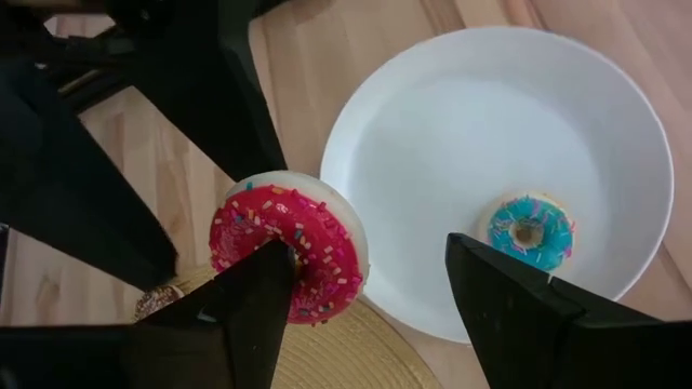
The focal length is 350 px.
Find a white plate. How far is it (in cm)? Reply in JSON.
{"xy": [498, 112], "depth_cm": 23.2}
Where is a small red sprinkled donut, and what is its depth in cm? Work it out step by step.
Position in the image: (282, 205)
Edges: (227, 196), (360, 290)
Size in pixels = sqrt((360 - 227)^2 + (290 - 196)^2) = 163 px
True size: about 4.6 cm
Depth = focal length * true size / size in pixels = 350 * 4.6 / 163 = 9.9 cm
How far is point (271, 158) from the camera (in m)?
0.116
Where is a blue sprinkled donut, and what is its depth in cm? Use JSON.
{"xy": [527, 226], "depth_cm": 19.7}
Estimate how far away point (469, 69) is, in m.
0.241
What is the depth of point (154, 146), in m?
0.355
